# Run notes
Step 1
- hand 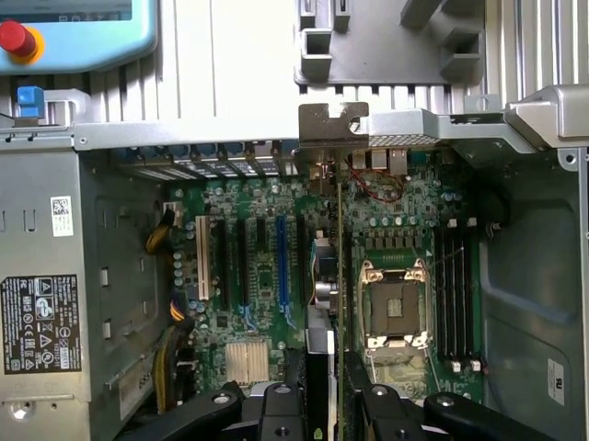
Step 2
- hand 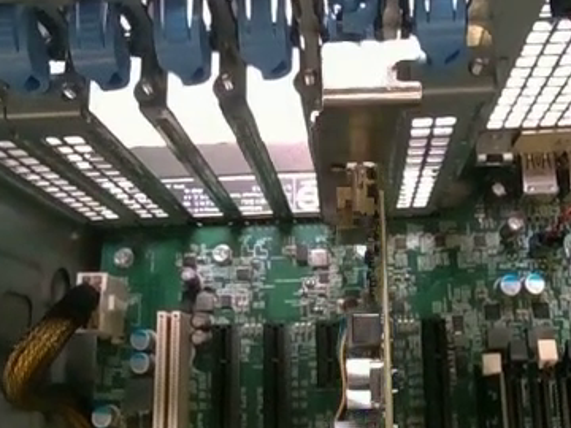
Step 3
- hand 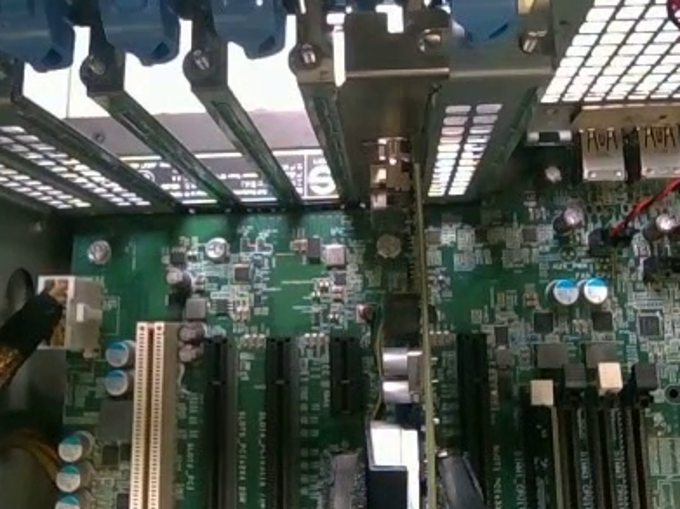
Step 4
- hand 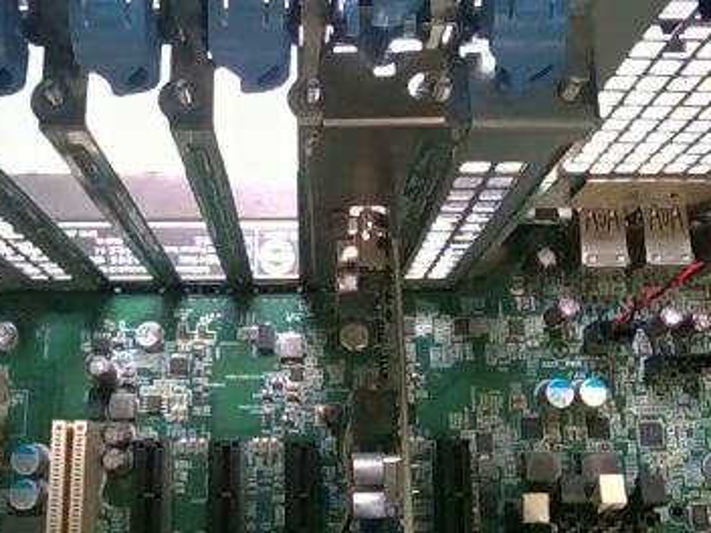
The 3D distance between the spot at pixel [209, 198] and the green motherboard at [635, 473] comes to fourteen centimetres.
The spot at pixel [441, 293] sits twenty-three centimetres from the camera.
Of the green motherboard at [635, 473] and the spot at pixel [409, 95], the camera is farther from the green motherboard at [635, 473].
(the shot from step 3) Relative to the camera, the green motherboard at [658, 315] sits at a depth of twenty-two centimetres.
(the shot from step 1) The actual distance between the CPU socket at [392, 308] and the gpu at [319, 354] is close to twenty-eight centimetres.
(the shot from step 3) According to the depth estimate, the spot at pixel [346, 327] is twenty-three centimetres from the camera.
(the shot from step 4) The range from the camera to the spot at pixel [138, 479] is twenty-one centimetres.
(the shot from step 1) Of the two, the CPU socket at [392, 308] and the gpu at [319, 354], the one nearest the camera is the gpu.
